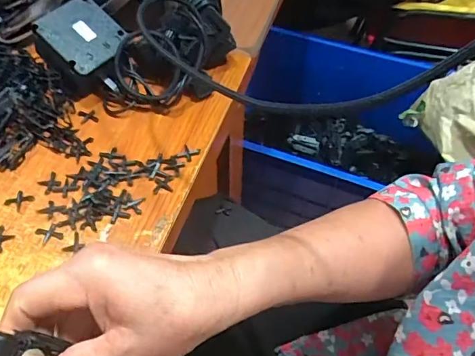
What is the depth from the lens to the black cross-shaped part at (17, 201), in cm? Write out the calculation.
Edges: (3, 203), (34, 198)
Actual size across the line of sight ~ 2.7 cm
Size in the image = sqrt((34 - 3)**2 + (203 - 198)**2) = 31 px
Focal length ~ 440 px
Depth = focal length * actual size / size in the image = 440 * 2.7 / 31 = 38.3 cm
